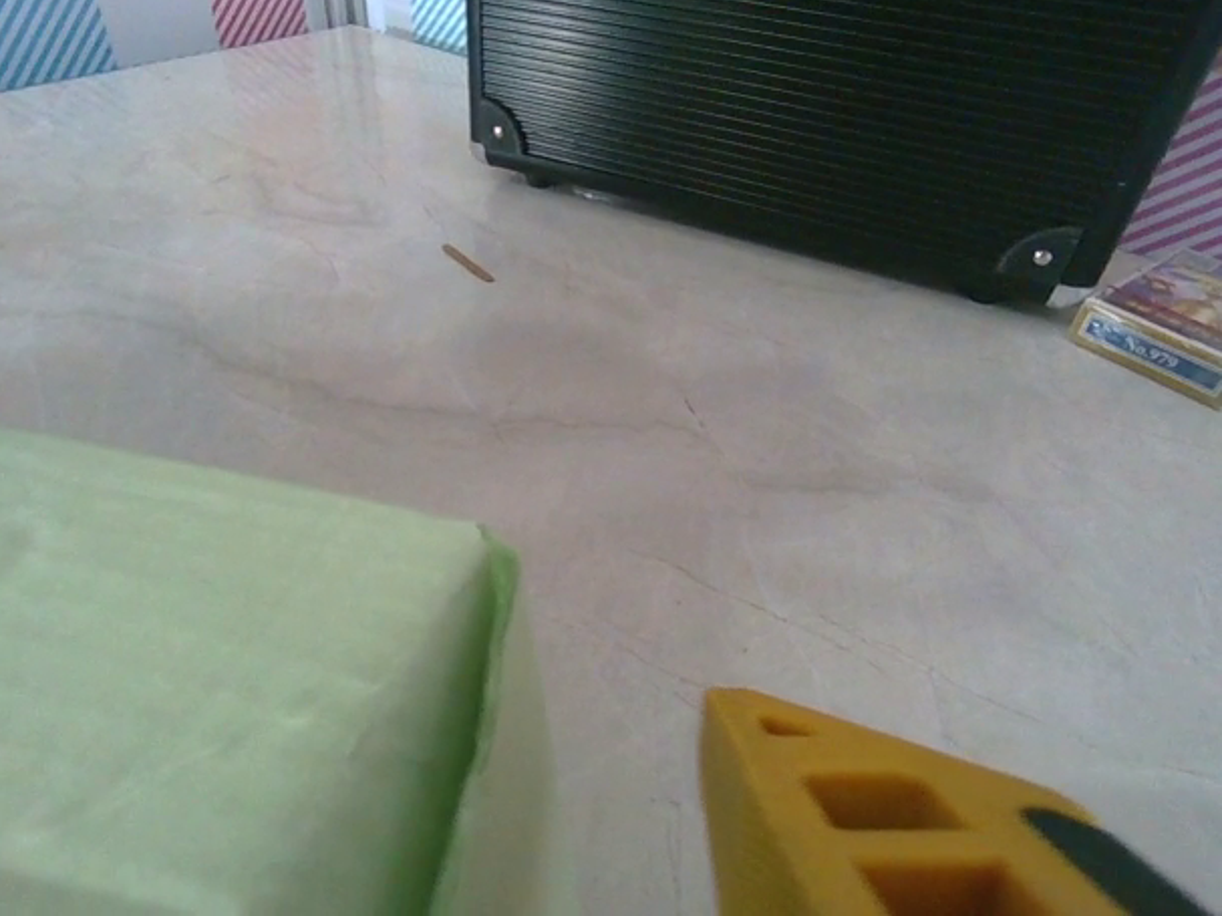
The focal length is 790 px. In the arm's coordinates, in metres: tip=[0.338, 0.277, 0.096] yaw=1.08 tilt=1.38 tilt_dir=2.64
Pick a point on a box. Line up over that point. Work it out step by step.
Box: pixel (1156, 323)
Where the gripper would land: below the image
Error right in the image ≈ 0.228 m
Error up in the image ≈ 0.212 m
Image right, in the arm's axes = (cos(yaw), sin(yaw)) = (cos(1.08), sin(1.08)) = (0.471, 0.882)
Image up, in the arm's axes = (-sin(yaw), cos(yaw)) = (-0.882, 0.471)
Move = error right * image right + error up * image up = 0.228 * (0.471, 0.882) + 0.212 * (-0.882, 0.471) = (-0.080, 0.301) m
Target = tip + move = (0.338, 0.277) + (-0.080, 0.301) = (0.258, 0.578) m
Length of the move = sqrt((-0.080)^2 + 0.301^2) = 0.311 m
Already lined up (within 0.02 m)? 0.311 >= 0.02, so no
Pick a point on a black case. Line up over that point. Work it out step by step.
Black case: pixel (961, 115)
Where the gripper would land: below the image
Error right in the image ≈ 0.147 m
Error up in the image ≈ 0.255 m
Image right, in the arm's axes = (cos(yaw), sin(yaw)) = (cos(1.08), sin(1.08)) = (0.471, 0.882)
Image up, in the arm's axes = (-sin(yaw), cos(yaw)) = (-0.882, 0.471)
Move = error right * image right + error up * image up = 0.147 * (0.471, 0.882) + 0.255 * (-0.882, 0.471) = (-0.156, 0.250) m
Target = tip + move = (0.338, 0.277) + (-0.156, 0.250) = (0.182, 0.527) m
Length of the move = sqrt((-0.156)^2 + 0.250^2) = 0.295 m
Already lined up (within 0.02 m)? 0.295 >= 0.02, so no
